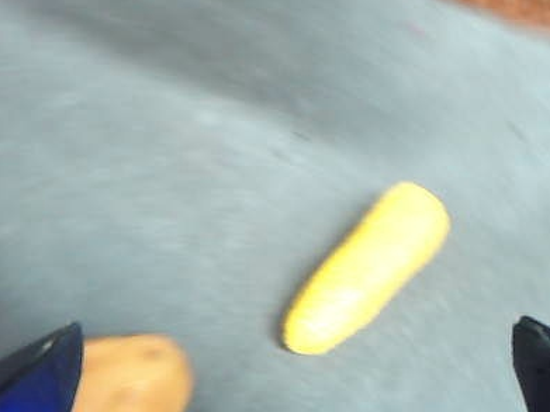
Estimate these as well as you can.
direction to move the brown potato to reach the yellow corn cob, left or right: right
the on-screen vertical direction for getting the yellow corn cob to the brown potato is down
